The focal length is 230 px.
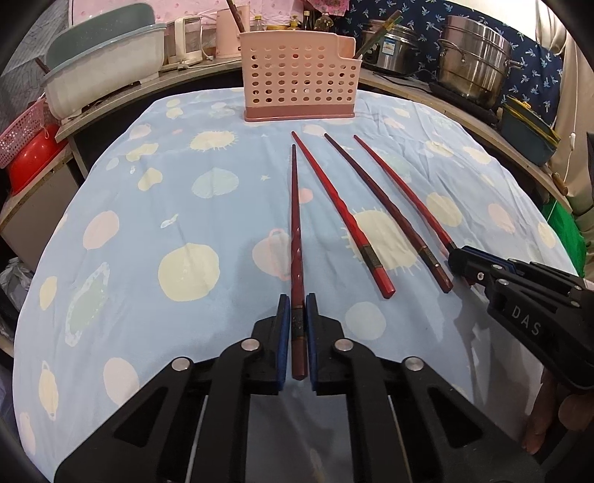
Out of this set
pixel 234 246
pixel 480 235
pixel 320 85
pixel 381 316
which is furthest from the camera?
pixel 320 85

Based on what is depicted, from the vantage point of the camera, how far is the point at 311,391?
9.8cm

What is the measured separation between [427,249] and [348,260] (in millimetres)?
70

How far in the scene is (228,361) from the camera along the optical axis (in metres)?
0.067

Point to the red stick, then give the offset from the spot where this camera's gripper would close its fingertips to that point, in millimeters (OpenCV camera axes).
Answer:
(408, 191), offset (113, -85, 77)

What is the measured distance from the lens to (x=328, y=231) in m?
0.171

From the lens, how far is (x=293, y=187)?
0.205 metres

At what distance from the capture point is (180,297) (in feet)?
0.421

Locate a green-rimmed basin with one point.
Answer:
(103,71)

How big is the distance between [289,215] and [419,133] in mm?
309

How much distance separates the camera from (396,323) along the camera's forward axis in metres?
0.124

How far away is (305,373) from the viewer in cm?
10.1

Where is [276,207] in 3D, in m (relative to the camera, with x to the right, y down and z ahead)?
(-0.017, -0.028, 0.187)

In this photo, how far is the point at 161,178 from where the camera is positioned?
0.693ft

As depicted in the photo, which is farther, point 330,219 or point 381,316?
point 330,219

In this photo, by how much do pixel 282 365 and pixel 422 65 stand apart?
1.374 metres

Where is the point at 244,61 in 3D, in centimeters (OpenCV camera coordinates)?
(-7.5, -25.7, 24.5)

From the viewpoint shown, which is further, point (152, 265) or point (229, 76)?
point (229, 76)

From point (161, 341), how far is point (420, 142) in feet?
1.299
